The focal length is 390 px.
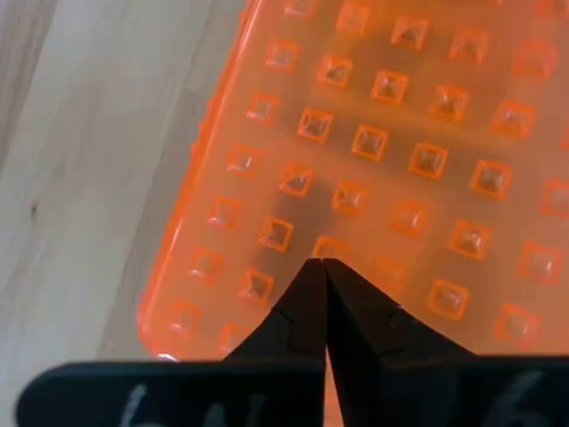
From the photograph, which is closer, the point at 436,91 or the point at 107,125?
the point at 436,91

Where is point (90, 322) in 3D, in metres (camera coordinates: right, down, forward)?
(-0.091, 0.051, 0.181)

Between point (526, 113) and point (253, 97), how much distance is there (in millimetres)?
93

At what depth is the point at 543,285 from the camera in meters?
0.121

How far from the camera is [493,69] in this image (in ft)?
0.404

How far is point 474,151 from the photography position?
12.4cm

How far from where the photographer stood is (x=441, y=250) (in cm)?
12.8

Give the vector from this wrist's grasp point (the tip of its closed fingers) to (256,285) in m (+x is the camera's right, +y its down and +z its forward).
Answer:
(-0.023, 0.008, 0.035)

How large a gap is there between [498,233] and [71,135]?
0.191 meters

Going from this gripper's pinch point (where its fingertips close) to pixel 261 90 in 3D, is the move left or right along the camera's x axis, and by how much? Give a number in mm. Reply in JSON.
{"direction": "left", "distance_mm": 21}

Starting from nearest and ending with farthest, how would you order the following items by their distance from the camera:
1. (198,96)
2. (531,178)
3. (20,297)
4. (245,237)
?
(531,178), (245,237), (198,96), (20,297)

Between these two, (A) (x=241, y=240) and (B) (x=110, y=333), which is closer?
(A) (x=241, y=240)

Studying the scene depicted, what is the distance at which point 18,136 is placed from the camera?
198mm

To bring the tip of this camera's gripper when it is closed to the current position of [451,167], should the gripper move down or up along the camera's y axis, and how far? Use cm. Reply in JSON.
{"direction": "up", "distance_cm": 3.3}

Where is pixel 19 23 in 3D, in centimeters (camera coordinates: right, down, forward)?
(-13.8, -9.9, 20.1)

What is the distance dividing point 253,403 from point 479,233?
11.3 centimetres

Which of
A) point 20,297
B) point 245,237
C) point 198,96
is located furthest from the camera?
point 20,297

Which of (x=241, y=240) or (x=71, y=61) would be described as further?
(x=71, y=61)

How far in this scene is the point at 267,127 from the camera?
142 mm

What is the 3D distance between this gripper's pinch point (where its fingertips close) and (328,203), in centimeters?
3.6

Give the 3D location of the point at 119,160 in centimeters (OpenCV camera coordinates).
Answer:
(-7.7, -2.5, 18.1)

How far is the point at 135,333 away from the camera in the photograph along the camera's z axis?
17.4 centimetres

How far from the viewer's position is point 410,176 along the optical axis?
12.9 centimetres

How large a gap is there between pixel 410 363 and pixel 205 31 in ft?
0.541

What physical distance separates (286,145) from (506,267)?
8.5cm

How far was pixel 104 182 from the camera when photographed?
182 millimetres
